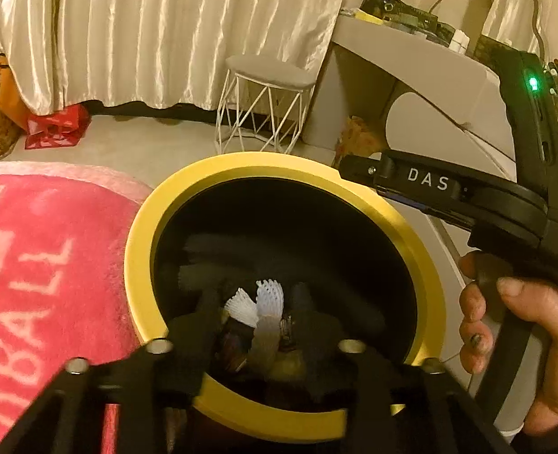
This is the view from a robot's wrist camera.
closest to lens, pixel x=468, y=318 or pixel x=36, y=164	pixel x=468, y=318
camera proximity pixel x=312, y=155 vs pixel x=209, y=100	pixel x=209, y=100
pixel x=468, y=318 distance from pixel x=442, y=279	16.5 inches
